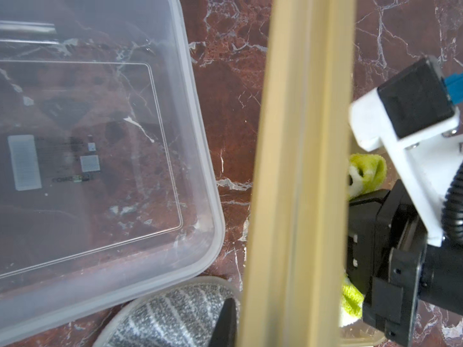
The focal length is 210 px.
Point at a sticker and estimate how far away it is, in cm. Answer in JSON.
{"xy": [23, 153], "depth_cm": 14.6}
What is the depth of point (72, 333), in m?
0.152
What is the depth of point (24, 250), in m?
0.144
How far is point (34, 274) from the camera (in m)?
0.145
